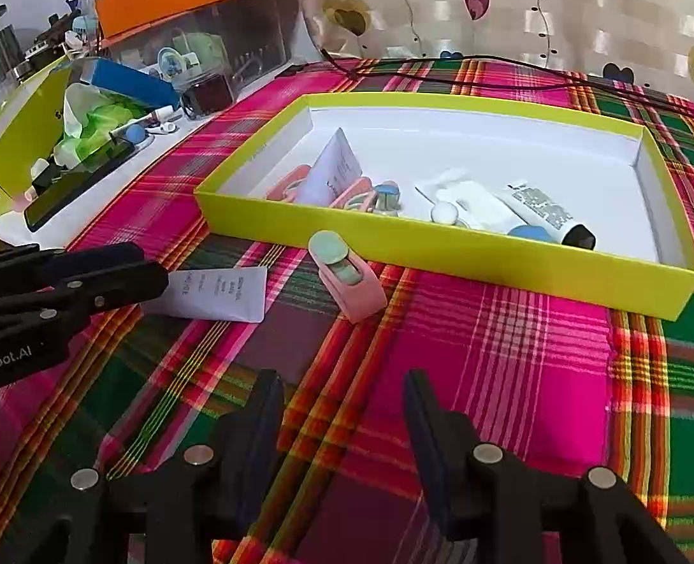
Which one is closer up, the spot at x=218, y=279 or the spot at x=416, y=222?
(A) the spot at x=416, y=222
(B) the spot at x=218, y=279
A
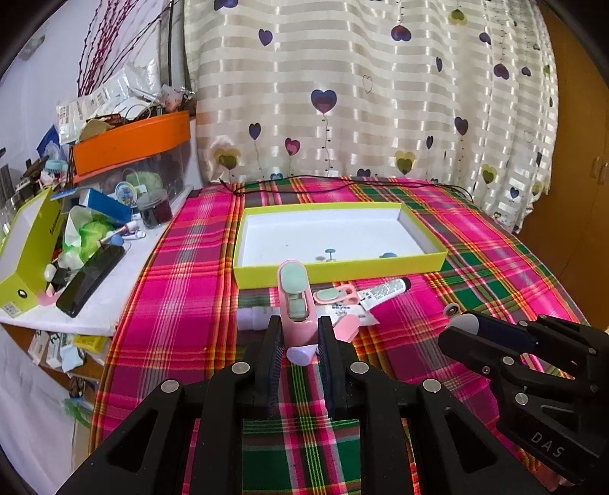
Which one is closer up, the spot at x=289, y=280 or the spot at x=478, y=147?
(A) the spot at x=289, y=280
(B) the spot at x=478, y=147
A
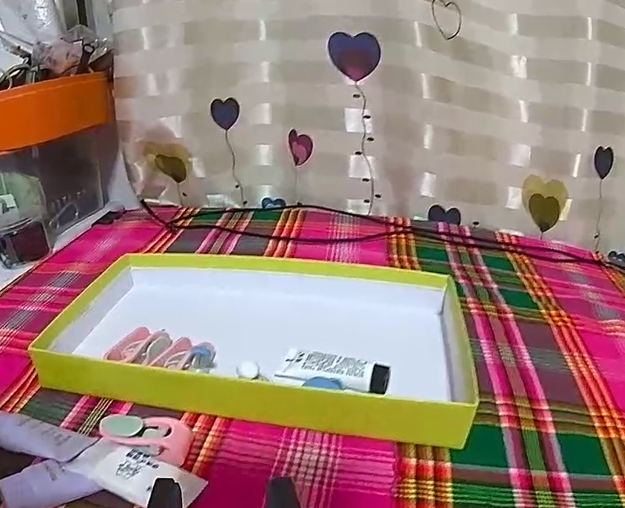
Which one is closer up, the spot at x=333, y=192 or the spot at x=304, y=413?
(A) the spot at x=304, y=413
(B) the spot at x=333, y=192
A
